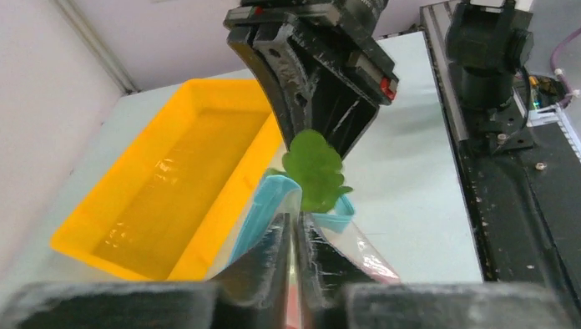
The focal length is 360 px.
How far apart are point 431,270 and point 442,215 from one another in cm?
7.1

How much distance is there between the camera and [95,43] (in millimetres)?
842

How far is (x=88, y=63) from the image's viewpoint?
2.733ft

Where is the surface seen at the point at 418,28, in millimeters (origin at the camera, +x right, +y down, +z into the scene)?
(253, -267, 709)

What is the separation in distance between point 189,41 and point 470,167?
0.664m

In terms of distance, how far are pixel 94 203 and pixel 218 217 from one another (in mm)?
236

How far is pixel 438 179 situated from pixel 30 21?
80.2 centimetres

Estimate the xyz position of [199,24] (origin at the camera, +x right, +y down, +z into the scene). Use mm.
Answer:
(-198, -306, 796)

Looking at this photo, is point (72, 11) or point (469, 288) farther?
point (72, 11)

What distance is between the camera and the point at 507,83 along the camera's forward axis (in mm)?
450

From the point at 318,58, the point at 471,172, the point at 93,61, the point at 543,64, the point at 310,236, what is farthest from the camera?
the point at 93,61

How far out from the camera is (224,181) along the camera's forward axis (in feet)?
1.865

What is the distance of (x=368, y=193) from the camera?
1.546 ft

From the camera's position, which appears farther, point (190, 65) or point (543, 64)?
point (190, 65)

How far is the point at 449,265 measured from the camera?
0.377 metres

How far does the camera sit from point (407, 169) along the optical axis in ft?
1.563

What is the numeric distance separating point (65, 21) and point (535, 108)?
0.908 m

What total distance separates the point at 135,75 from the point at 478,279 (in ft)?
2.880

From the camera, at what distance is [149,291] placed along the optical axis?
3.4 cm

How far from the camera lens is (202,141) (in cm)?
65.6

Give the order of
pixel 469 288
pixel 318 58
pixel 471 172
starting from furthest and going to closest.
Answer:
pixel 471 172 → pixel 318 58 → pixel 469 288

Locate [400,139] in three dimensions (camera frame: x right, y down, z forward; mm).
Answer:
(158, -35, 514)
